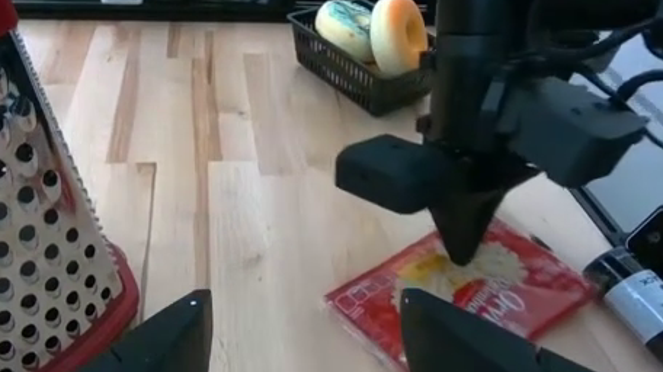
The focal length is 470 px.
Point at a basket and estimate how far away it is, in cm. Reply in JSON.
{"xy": [380, 95], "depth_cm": 45.3}
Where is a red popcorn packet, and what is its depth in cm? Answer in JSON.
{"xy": [518, 286], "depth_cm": 31.6}
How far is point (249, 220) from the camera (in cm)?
36.5
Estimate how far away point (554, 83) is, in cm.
24.3
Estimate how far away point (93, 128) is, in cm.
43.1
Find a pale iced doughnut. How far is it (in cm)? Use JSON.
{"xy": [399, 29], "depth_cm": 43.7}
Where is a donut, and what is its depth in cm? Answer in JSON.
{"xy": [343, 18], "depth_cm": 46.1}
